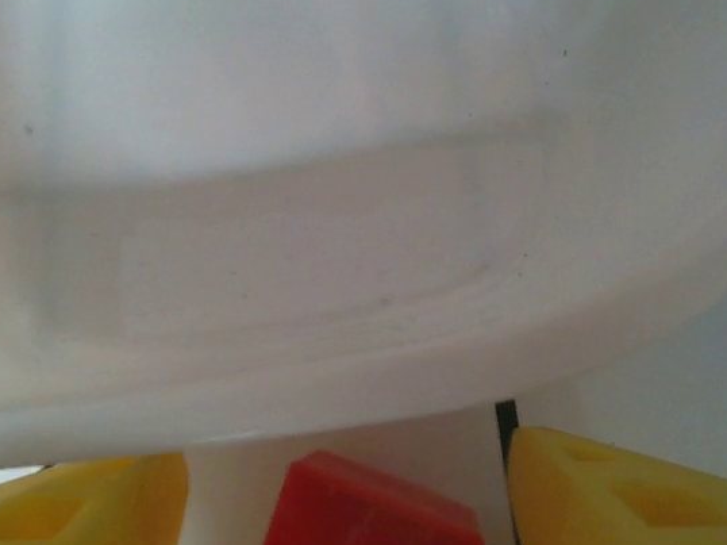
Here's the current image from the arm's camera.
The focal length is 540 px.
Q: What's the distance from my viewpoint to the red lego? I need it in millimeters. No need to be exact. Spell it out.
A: Eighty-three millimetres
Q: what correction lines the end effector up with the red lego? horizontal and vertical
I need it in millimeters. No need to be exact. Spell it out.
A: Three millimetres right, then one millimetre down
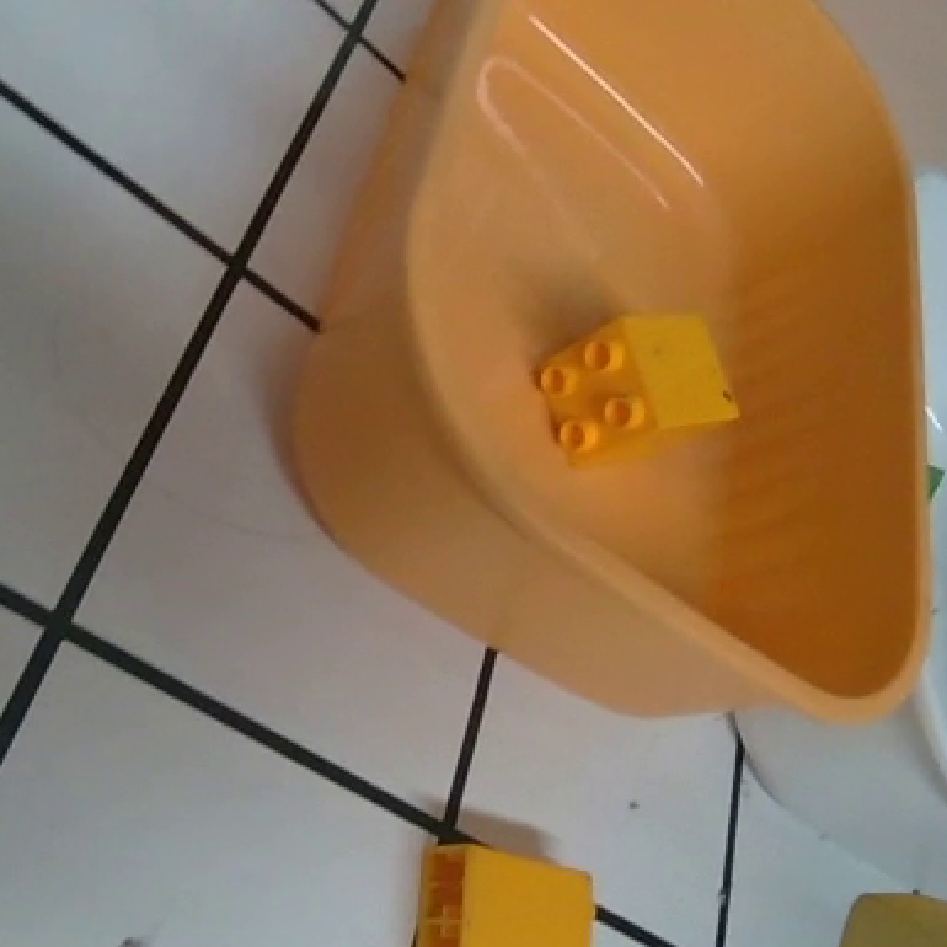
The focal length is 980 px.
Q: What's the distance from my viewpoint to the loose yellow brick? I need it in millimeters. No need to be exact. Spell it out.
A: Two hundred four millimetres
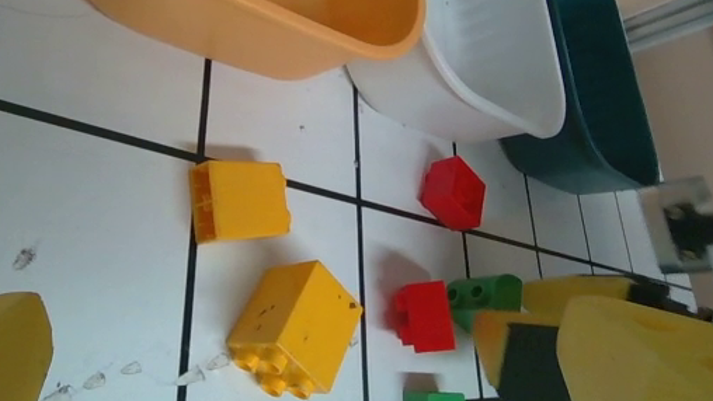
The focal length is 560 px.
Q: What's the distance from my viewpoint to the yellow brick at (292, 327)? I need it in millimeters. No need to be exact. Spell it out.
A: Two hundred three millimetres
